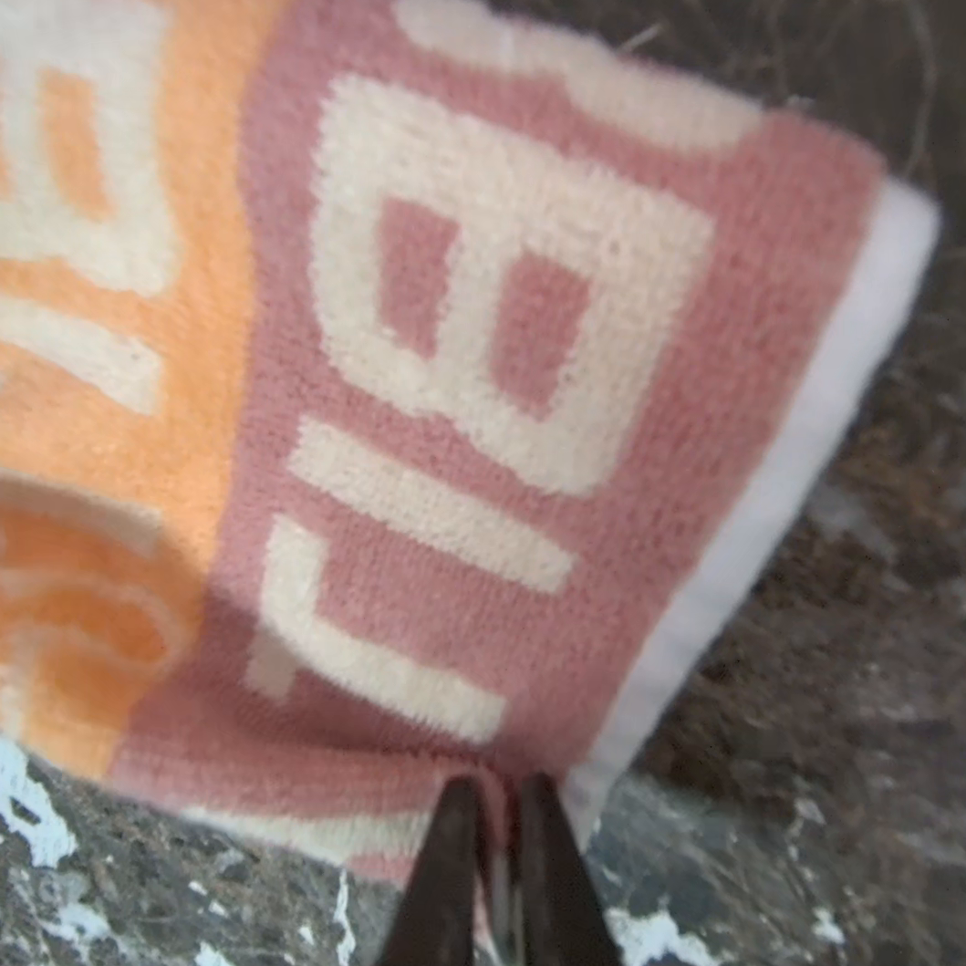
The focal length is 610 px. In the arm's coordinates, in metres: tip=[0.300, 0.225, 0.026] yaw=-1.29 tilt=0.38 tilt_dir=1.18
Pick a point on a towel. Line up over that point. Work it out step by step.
Towel: pixel (254, 351)
Spot straight below the gripper: (489, 812)
Gap right in the image ≈ -0.029 m
Gap up in the image ≈ 0.066 m
Image right, in the arm's axes = (cos(yaw), sin(yaw)) = (cos(-1.29), sin(-1.29)) = (0.277, -0.961)
Image up, in the arm's axes = (-sin(yaw), cos(yaw)) = (0.961, 0.277)
Move = gap right * image right + gap up * image up = -0.029 * (0.277, -0.961) + 0.066 * (0.961, 0.277) = (0.055, 0.046) m
New position = tip + move = (0.300, 0.225) + (0.055, 0.046) = (0.355, 0.271) m
Length of the move = sqrt(0.055^2 + 0.046^2) = 0.072 m
Lined up before the move (within 0.02 m)? 0.072 >= 0.02, so no
